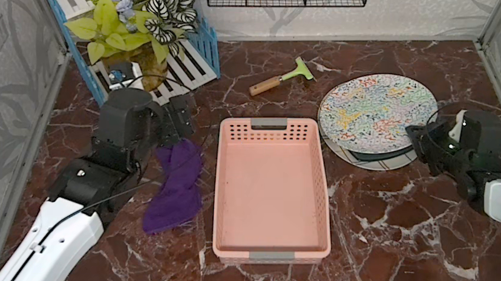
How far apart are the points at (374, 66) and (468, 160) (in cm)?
48.4
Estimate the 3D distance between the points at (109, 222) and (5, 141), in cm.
61.4
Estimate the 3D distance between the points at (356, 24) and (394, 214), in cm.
53.9
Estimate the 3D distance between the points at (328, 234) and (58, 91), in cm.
76.1
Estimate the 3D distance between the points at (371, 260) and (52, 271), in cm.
60.4
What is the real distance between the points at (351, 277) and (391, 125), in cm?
31.6
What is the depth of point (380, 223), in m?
0.906
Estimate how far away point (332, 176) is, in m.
0.972
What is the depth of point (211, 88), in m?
1.134
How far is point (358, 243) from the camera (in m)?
0.878
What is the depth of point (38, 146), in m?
1.038
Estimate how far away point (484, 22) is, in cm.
122.8
